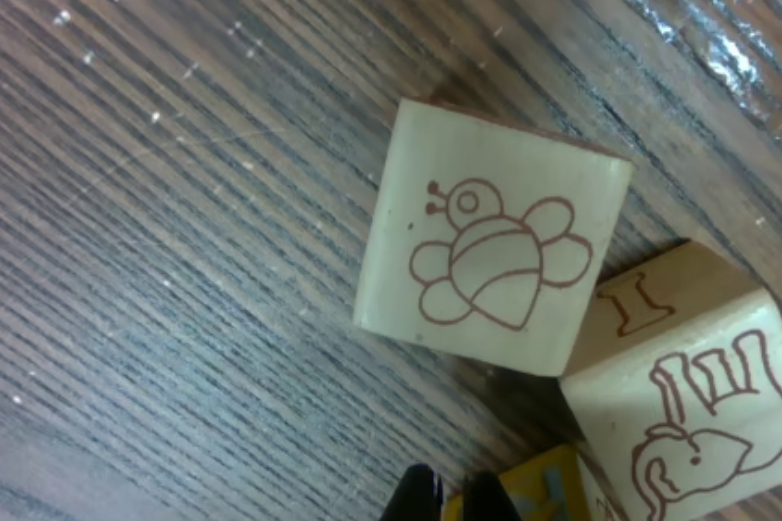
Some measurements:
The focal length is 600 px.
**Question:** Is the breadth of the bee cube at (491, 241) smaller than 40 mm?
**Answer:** yes

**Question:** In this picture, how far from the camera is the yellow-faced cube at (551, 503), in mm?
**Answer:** approximately 105 mm

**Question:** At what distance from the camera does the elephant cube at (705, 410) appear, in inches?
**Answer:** approximately 3.2 in

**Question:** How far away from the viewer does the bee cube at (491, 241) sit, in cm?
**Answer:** approximately 7.6 cm

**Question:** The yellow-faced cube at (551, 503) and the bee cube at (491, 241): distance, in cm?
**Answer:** approximately 5.4 cm

